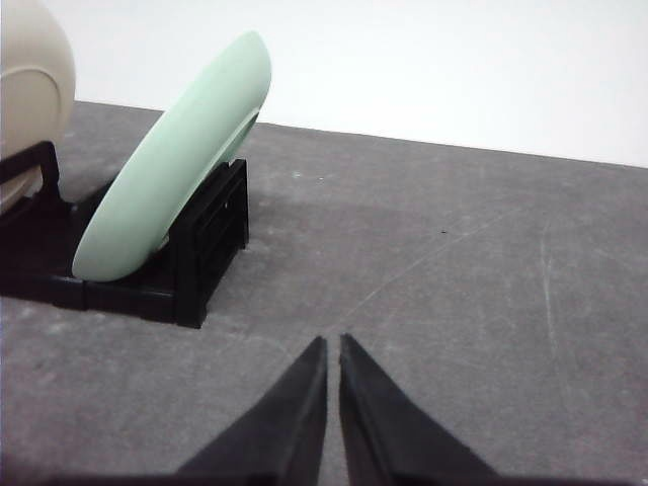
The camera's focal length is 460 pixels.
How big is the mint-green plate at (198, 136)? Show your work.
Actual size ≈ 17.4 cm
Opposite edges: (82, 277), (266, 51)
Size in the image = √((266 - 82)² + (277 - 51)²) = 291 px
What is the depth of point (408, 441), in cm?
7.4
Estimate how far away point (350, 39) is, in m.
0.642
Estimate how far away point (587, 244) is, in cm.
45.4
